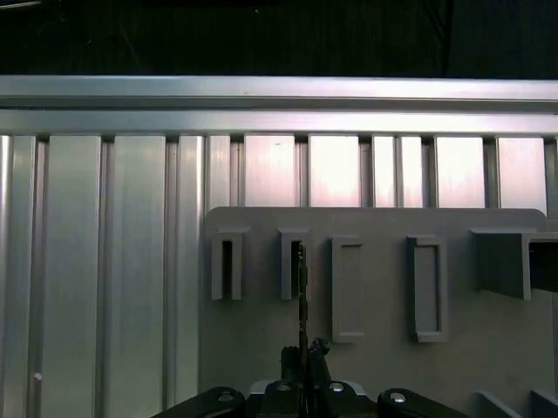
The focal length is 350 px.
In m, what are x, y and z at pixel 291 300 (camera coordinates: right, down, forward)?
(0.008, 0.050, 0.200)

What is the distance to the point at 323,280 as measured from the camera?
20.1cm

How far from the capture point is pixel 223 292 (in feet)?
0.599

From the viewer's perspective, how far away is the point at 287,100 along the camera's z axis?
0.213 meters

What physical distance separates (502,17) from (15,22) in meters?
1.490

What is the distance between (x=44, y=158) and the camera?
20.8 centimetres

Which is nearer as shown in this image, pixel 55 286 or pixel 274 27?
pixel 55 286

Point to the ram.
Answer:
(302,287)

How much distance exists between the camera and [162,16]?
1032 millimetres

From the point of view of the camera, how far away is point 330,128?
8.36 inches

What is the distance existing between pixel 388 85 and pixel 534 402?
0.206 metres

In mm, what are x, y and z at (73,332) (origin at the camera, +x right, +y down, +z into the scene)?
(-120, 70, 201)

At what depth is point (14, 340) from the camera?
20.0cm

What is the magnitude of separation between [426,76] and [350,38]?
0.258 metres

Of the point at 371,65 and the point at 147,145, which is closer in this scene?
the point at 147,145

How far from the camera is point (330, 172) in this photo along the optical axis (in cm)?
21.1

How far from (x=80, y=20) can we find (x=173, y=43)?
285 millimetres

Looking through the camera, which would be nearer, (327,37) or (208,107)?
(208,107)
